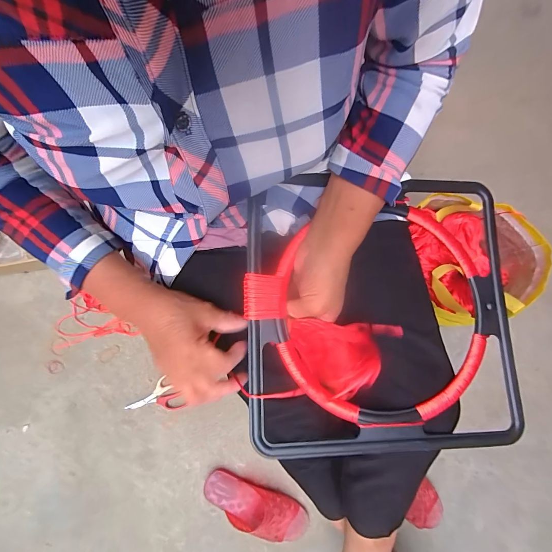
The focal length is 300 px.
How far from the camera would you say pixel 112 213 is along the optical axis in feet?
1.165

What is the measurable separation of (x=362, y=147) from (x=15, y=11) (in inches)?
10.71

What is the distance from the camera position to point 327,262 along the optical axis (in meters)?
0.314

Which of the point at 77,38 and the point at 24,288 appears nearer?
the point at 77,38

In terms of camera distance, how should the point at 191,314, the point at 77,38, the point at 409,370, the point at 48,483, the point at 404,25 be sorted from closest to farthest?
the point at 77,38 → the point at 404,25 → the point at 191,314 → the point at 409,370 → the point at 48,483

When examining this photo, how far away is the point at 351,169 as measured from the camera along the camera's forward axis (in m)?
0.314

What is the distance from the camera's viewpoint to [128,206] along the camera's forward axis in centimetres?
29.3

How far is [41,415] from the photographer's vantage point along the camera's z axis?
0.685 m

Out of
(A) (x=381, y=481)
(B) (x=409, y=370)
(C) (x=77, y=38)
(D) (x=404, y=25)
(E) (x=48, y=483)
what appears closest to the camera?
(C) (x=77, y=38)

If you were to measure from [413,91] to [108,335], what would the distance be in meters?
0.758

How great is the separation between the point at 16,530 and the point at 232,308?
0.774 meters

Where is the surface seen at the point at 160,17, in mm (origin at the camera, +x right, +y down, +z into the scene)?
(-62, -140, 165)

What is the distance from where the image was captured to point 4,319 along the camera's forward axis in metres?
0.713

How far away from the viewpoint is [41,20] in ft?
0.543

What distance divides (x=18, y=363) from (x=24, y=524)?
344mm

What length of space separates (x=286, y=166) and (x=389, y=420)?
0.983ft

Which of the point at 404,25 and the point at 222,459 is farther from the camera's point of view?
the point at 222,459

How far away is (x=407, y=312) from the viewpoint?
0.373m

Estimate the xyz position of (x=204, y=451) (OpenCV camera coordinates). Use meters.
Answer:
(-0.164, 0.402, 0.688)

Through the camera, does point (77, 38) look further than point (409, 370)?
No

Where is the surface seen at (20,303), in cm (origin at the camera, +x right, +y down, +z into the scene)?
(-61.4, 6.6, 72.5)

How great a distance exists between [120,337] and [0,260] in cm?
33.5

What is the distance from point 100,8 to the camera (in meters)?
0.161
